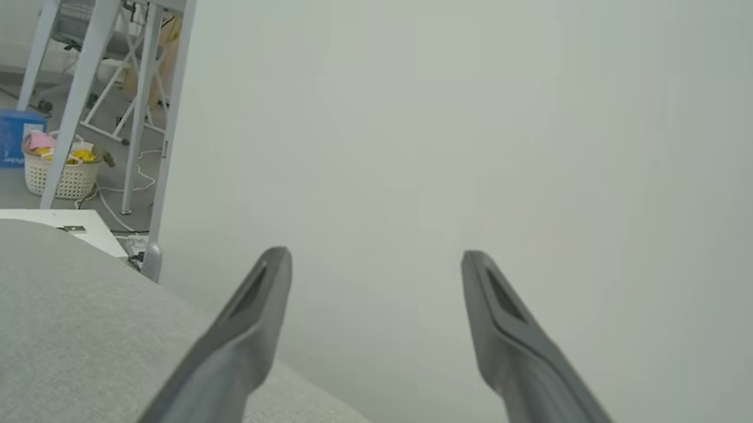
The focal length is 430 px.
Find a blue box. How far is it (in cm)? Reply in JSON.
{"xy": [17, 123], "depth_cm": 152.7}
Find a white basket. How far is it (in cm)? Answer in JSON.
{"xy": [79, 173], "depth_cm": 142.7}
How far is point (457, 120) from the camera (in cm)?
53.1
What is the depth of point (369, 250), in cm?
61.6
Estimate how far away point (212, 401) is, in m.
0.069
